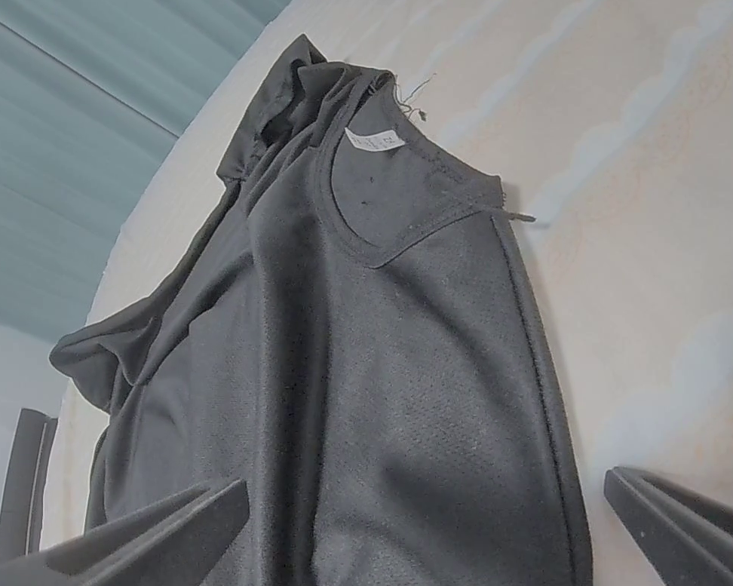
Please report the distance between the lens and the surface at column 309, row 214.
23.4 cm.
Please report the distance between the lens and the surface at column 707, row 137.
9.2 cm.
Please report the distance between the lens and the surface at column 691, row 112.
9.9 cm.
Please report the distance between the lens and the surface at column 344, row 115.
26.4 cm.
